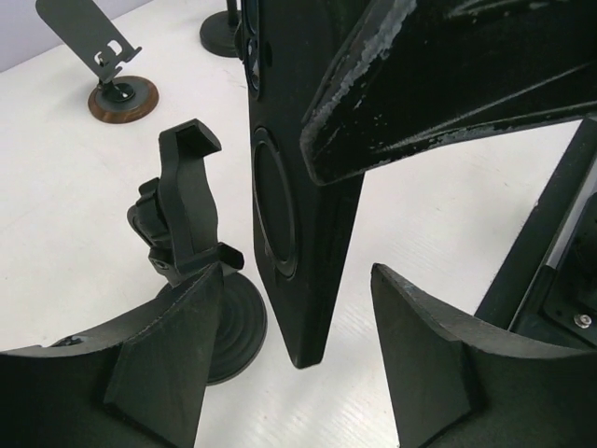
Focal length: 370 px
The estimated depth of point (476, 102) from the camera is 7.4 centimetres.
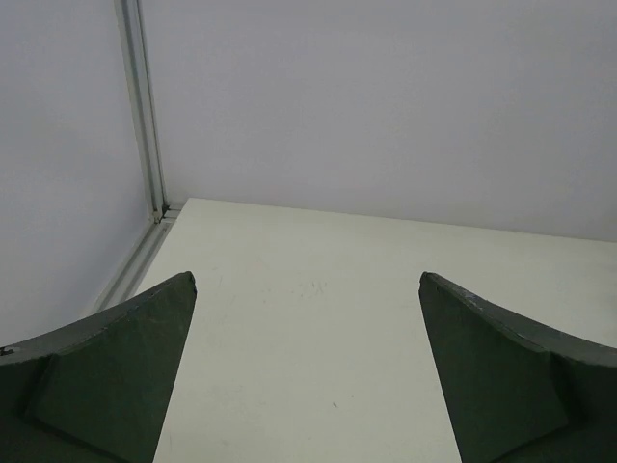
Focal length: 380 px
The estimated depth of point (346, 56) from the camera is 60.8 centimetres.
